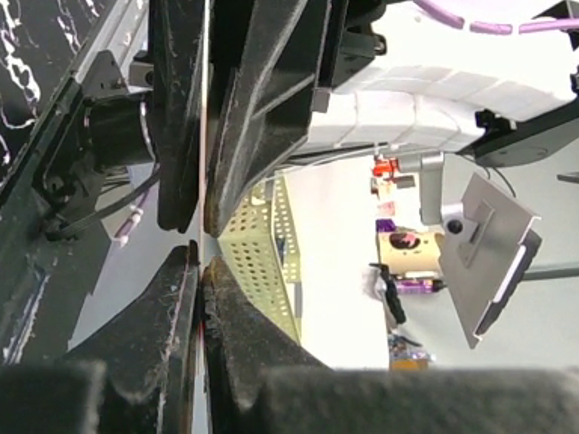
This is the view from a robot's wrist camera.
Range to the spot at pixel (38, 125) in centimetres? Number only.
42.5
Can you tell how far the spot at pixel (166, 33) is from the camera in centimetres? Number only.
16.7
Checking: how far is the spot at pixel (27, 225) from my camera right now in centimetres? Number only.
39.9
Pick the nearer of the spot at pixel (79, 86) and the spot at pixel (252, 350).
spot at pixel (252, 350)
Depth estimate for the spot at pixel (73, 342), please. [centimetres] Number only.
44.2
how far the spot at pixel (391, 88) from the spot at pixel (73, 342)
[centimetres] Number only.
30.2
What's the range from the camera to the spot at pixel (391, 88) in centimetres? Number only.
41.9
